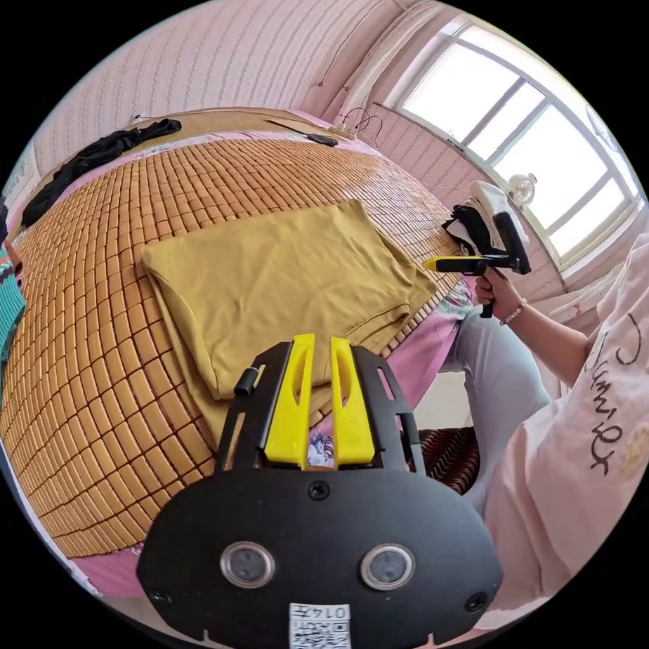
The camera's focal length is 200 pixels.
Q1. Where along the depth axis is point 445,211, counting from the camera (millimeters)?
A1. 890 mm

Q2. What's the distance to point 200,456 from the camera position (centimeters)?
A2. 14.7 cm

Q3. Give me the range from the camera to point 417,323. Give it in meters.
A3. 0.347 m

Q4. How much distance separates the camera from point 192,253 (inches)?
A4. 9.6 in

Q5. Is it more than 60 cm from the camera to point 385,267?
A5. no

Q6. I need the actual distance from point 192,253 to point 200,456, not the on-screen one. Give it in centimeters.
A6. 26.4 cm

